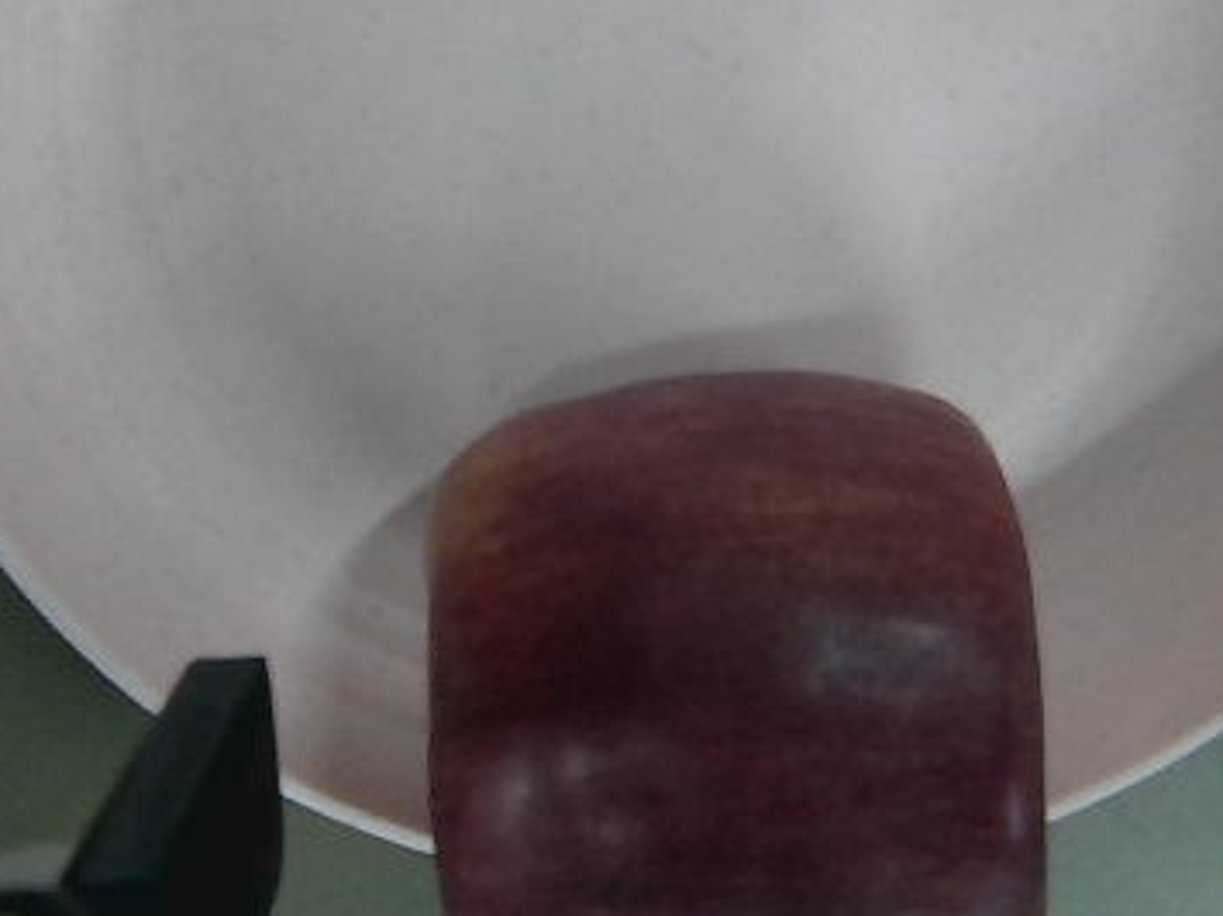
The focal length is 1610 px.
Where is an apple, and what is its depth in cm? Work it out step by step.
Location: (732, 752)
Opposite edges: (430, 717), (1037, 709)
Size in pixels = sqrt((1037 - 430)**2 + (717 - 709)**2) = 607 px
Actual size ~ 6.0 cm
Distance from the camera = focal length * actual size / size in pixels = 1610 * 6.0 / 607 = 15.9 cm
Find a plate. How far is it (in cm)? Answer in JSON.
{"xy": [714, 12], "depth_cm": 19.5}
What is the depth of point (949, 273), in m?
0.209
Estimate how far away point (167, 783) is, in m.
0.121
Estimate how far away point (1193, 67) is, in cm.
20.0
